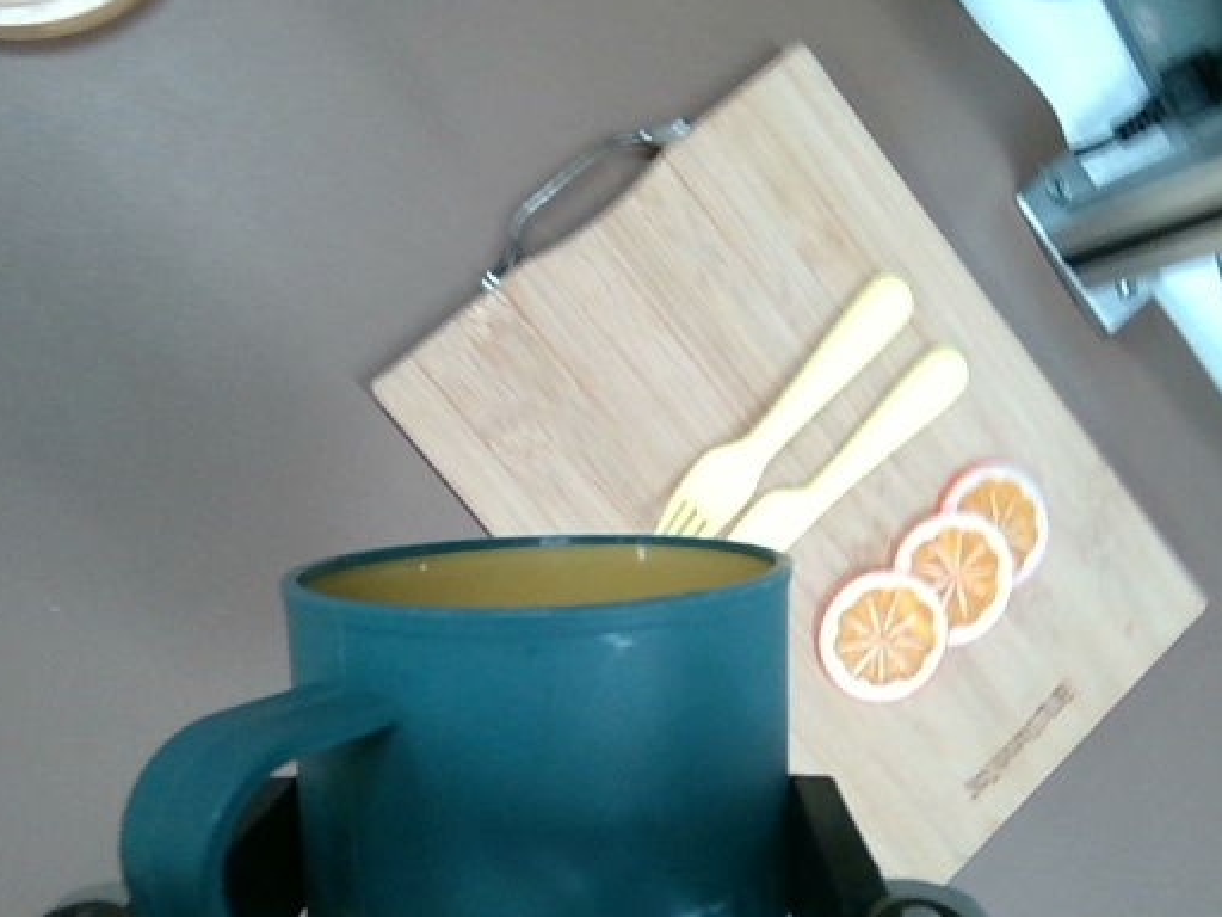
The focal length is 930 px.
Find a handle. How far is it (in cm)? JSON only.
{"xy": [877, 311], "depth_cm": 39.7}
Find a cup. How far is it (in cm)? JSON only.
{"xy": [533, 727], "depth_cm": 11.1}
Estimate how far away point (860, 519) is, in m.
0.402
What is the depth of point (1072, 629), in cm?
42.6
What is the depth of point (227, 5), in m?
0.363
